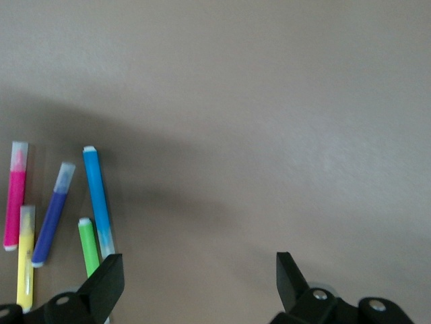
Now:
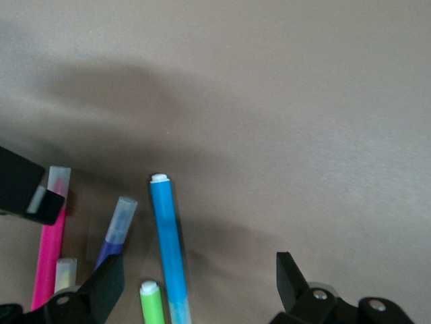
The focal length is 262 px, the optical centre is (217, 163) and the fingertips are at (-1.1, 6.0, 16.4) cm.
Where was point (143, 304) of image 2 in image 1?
[80, 232]
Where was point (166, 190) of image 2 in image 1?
[93, 158]
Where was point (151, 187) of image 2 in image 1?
[83, 155]
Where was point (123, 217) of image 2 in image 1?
[65, 175]
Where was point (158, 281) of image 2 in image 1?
[91, 217]
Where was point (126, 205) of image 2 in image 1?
[67, 168]
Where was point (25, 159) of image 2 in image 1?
out of view
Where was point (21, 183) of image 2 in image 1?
out of view
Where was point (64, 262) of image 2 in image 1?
[25, 207]
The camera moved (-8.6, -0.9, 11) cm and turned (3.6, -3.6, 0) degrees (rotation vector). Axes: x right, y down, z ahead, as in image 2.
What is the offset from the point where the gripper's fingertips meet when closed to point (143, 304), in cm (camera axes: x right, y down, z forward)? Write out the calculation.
In image 1: (80, 232)
Lens distortion: small
Corrected for the turn = (80, 232) rotated by (-3.6, 3.6, 0) degrees = (98, 248)
Shift in y = 248 - 304 = -56 px
Pixels from centre = 248 - 163 = 85 px
Depth = (focal length * move down - pixels from centre * move ahead) / shift = (262 * (-0.9) - 85 * 11) / (-56) = (-235.8 - 935) / (-56) = -1170.8 / (-56) = 20.9 cm
Right of the camera ≈ -5.9 cm
Down from the camera ≈ 11.4 cm
From the fingertips = (right, down, depth) - fingertips = (-5.9, 11.4, 20.9) - (-1.1, 6.0, 16.4) = (-4.8, 5.4, 4.5) cm
Between the fingers? no
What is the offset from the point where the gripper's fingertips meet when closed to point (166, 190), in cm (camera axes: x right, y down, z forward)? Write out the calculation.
In image 1: (93, 158)
Lens distortion: small
Corrected for the turn = (93, 158) rotated by (-3.6, 3.6, 0) degrees = (113, 174)
Shift in x = 113 - 166 = -53 px
Pixels from centre = 113 - 217 = -104 px
Depth = (focal length * move right - pixels from centre * move ahead) / shift = (262 * (-8.6) - (-104) * 11) / (-53) = (-2253.2 - (-1144)) / (-53) = -1109.2 / (-53) = 20.9 cm
Right of the camera = (x - centre x) * depth / focal length = (166 - 217) * 20.9 / 262 = -4.1 cm
Down from the camera = (y - centre y) * depth / focal length = (190 - 163) * 20.9 / 262 = 2.2 cm
From the fingertips = (right, down, depth) - fingertips = (-4.1, 2.2, 20.9) - (-1.1, 6.0, 16.4) = (-3.0, -3.8, 4.5) cm
Between the fingers? no
